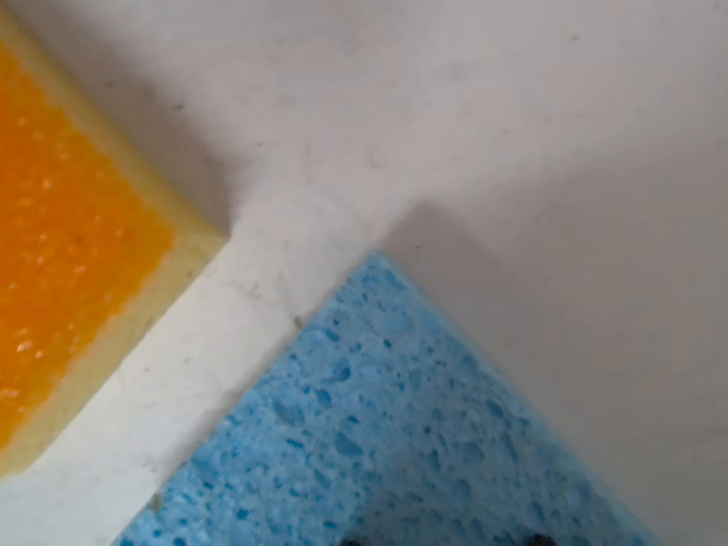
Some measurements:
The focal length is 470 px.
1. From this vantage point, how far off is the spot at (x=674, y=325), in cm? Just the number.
8.7
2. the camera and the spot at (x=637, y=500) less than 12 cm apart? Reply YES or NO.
YES
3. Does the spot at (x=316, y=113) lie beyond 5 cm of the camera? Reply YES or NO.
YES
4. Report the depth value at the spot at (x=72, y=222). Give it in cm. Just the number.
9.4
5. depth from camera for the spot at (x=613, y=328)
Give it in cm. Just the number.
9.0
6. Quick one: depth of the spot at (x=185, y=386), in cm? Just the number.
11.1
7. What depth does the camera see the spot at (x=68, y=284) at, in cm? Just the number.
9.5
